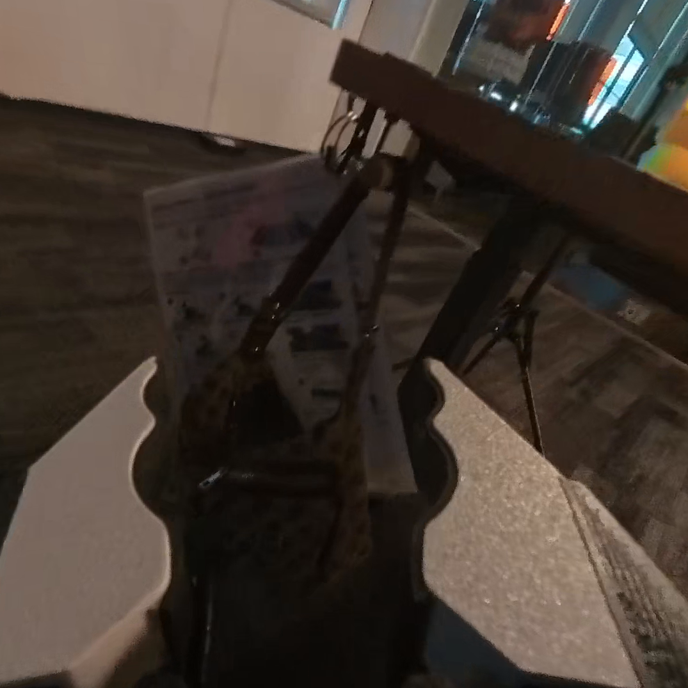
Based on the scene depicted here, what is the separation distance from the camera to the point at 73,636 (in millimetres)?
58

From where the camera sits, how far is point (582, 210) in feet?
1.16

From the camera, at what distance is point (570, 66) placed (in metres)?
4.52

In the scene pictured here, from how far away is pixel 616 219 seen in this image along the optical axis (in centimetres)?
33.9

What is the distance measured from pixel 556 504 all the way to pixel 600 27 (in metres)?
6.75

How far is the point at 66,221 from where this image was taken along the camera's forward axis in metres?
1.52

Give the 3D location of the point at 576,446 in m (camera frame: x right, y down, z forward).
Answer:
(0.682, 0.324, 1.572)

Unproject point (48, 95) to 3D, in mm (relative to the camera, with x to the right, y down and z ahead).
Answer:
(-1302, -1055, 2319)

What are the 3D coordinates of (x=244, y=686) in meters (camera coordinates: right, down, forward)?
(-0.129, 0.443, 0.597)

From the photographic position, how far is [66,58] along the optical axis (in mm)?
2309

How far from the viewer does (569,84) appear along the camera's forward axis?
453.9 centimetres

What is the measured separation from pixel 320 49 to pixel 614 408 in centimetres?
268.8

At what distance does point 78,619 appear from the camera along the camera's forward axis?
0.196 feet

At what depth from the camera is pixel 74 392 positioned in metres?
0.93
